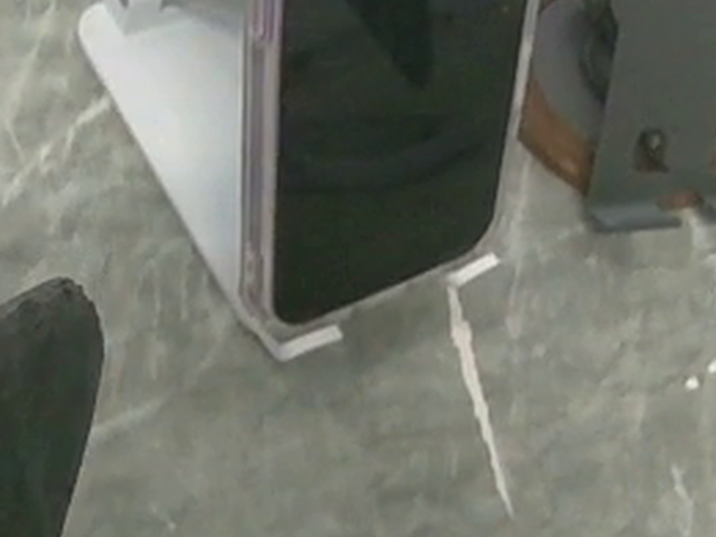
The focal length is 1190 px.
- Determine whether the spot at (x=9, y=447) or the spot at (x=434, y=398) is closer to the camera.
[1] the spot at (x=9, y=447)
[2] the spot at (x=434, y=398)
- 1
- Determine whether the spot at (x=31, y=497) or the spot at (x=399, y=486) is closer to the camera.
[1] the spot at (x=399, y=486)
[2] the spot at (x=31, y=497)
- 2
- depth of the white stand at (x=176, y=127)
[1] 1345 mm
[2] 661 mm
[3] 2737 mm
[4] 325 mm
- 4
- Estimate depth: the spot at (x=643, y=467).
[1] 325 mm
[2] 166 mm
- 1
